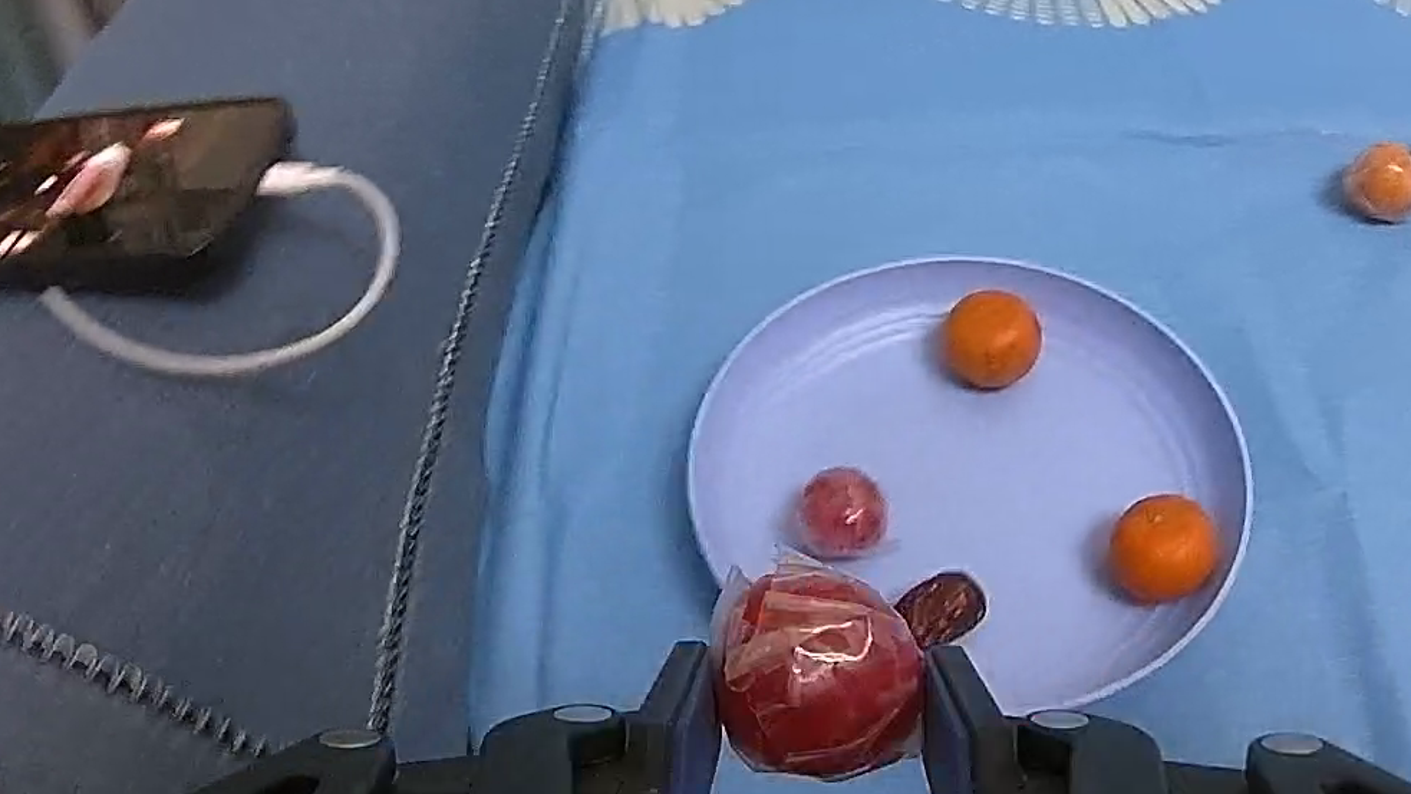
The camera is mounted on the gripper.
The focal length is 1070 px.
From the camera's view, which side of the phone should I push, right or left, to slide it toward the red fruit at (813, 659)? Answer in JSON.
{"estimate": "left"}
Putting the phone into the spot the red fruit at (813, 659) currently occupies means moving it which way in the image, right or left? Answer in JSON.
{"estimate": "right"}
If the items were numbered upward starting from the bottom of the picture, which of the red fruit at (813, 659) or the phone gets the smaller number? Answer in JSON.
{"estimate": "the red fruit"}
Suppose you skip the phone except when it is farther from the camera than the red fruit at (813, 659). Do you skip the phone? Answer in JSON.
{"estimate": "no"}
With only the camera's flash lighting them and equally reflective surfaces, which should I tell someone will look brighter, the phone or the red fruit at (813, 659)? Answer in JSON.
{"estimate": "the red fruit"}
